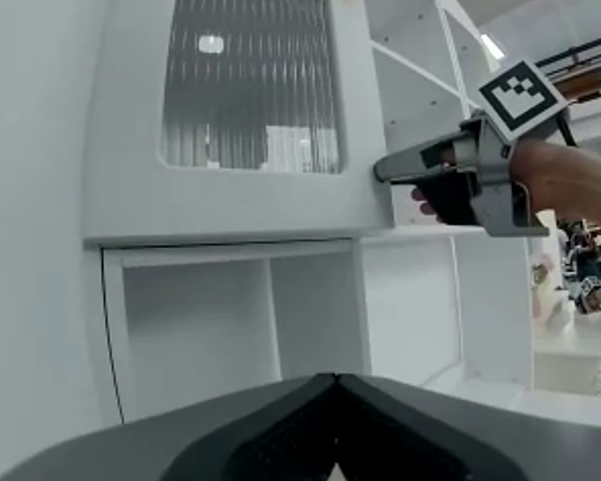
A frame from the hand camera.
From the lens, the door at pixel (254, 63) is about 30 centimeters away.
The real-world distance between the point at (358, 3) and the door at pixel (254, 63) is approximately 22 centimeters.
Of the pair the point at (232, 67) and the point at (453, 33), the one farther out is the point at (453, 33).
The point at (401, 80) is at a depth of 54 centimeters.
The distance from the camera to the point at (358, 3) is 38 centimeters.
